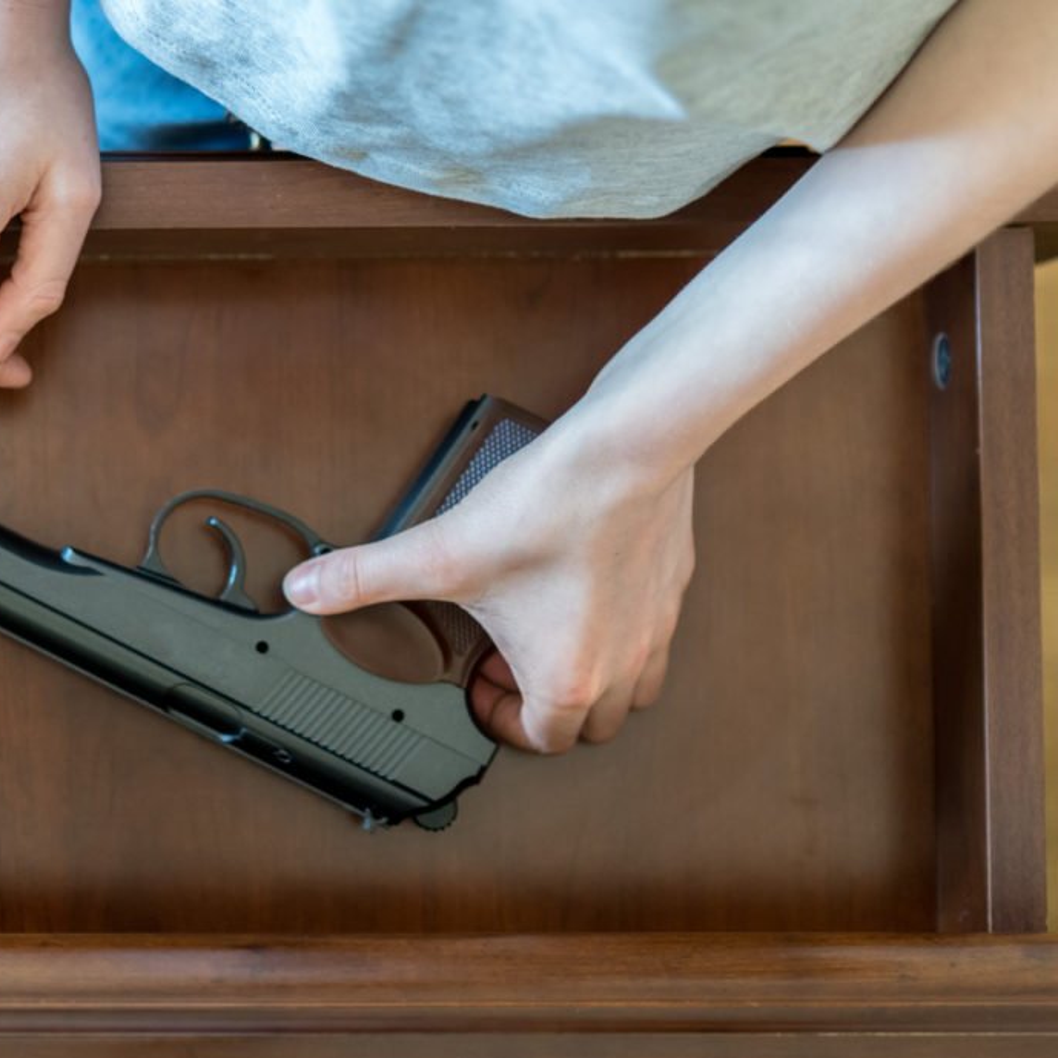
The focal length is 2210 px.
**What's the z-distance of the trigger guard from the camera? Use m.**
0.631m

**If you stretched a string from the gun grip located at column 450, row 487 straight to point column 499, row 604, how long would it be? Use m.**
0.041m

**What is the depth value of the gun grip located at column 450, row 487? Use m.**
0.621m

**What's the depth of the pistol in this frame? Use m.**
0.622m

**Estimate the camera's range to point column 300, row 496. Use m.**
0.638m

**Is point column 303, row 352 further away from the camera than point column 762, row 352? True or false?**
true

